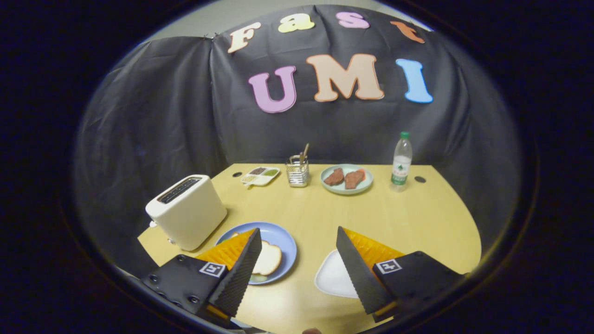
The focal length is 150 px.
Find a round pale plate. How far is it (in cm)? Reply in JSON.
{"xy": [337, 189], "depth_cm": 51.0}
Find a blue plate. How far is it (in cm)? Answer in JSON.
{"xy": [275, 234], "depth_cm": 35.4}
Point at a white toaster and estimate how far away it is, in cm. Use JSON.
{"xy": [186, 210], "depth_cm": 29.3}
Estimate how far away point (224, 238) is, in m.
0.328
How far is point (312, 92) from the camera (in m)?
0.650
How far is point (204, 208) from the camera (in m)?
0.356
